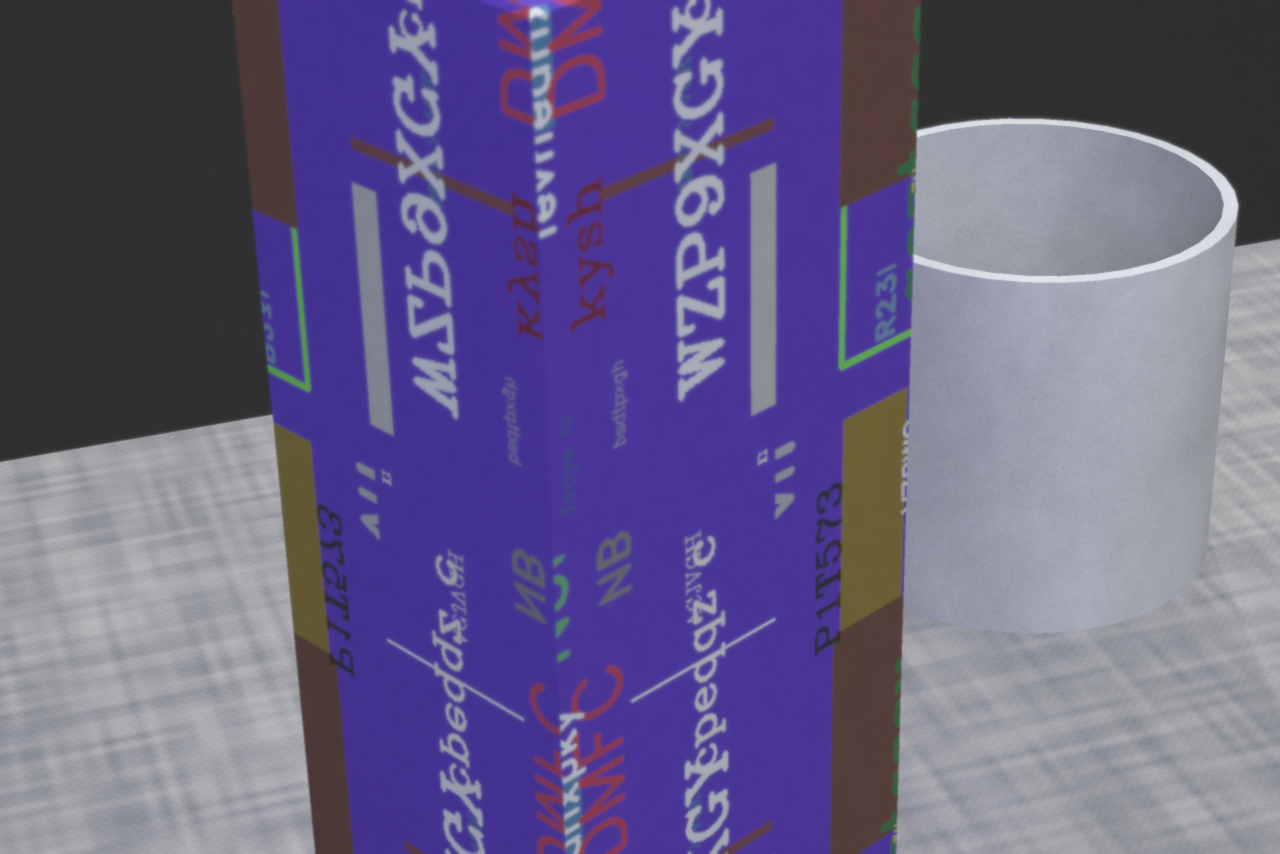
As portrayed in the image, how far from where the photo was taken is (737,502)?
0.416m

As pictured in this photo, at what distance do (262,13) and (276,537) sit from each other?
26.4cm

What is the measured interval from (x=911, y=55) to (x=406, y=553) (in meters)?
0.106

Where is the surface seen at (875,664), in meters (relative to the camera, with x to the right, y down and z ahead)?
(0.039, 0.039, 0.457)

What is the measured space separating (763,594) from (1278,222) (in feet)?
7.223

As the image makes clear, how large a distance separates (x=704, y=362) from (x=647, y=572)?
0.107 ft

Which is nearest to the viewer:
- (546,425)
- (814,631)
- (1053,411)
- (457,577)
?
(546,425)

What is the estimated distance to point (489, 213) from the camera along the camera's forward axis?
1.220ft

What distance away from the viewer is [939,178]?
24.99 inches

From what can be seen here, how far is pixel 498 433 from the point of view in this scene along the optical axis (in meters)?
0.388

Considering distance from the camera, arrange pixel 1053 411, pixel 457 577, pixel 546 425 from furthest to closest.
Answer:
pixel 1053 411
pixel 457 577
pixel 546 425

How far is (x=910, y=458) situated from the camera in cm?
59.1

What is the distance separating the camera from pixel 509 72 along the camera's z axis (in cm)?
35.8

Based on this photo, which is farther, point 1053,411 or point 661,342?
point 1053,411

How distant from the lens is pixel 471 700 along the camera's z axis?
1.373ft

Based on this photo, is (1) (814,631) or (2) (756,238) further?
(1) (814,631)

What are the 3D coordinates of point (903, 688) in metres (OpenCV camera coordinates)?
(0.056, 0.055, 0.582)

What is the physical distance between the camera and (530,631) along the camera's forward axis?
1.313ft

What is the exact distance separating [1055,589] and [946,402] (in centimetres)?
5.0

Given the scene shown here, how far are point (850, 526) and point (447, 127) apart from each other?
0.106m

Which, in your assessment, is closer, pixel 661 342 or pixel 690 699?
pixel 661 342

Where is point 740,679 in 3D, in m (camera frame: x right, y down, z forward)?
(0.016, 0.039, 0.432)

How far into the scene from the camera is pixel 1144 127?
2748 millimetres
